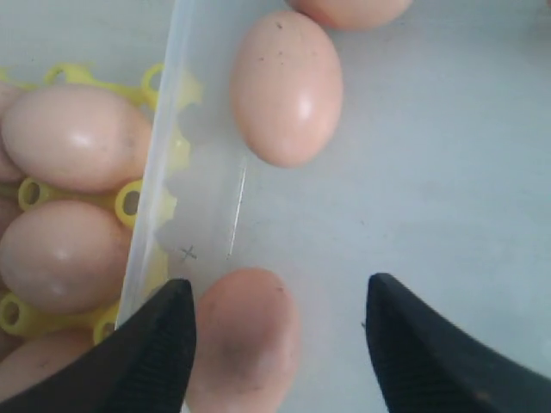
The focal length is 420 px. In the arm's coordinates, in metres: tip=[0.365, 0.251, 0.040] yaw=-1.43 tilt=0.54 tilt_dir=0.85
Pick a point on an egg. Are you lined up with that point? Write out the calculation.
Egg: at (246, 335)
Spot straight below the gripper: (326, 278)
Gap right in the image ≈ -0.016 m
Gap up in the image ≈ -0.013 m
Image right, in the arm's axes = (cos(yaw), sin(yaw)) = (cos(-1.43), sin(-1.43)) = (0.140, -0.990)
Image up, in the arm's axes = (-sin(yaw), cos(yaw)) = (0.990, 0.140)
Move = gap right × image right + gap up × image up = -0.016 × (0.140, -0.990) + (-0.013) × (0.990, 0.140) = (-0.015, 0.014) m
Target = tip + move = (0.365, 0.251) + (-0.015, 0.014) = (0.350, 0.265) m
Length of the move = √((-0.015)² + 0.014²) = 0.021 m
Lined up (within 0.02 m)? 0.021 ≥ 0.02, so no
